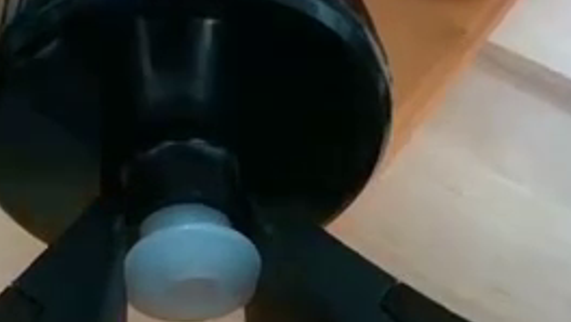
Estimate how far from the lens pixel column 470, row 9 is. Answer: about 11 in
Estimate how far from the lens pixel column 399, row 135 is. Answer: about 10 in
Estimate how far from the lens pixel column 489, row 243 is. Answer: about 10 in
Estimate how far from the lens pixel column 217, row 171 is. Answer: about 4 in
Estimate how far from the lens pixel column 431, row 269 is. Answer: about 9 in
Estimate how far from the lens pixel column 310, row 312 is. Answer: about 3 in
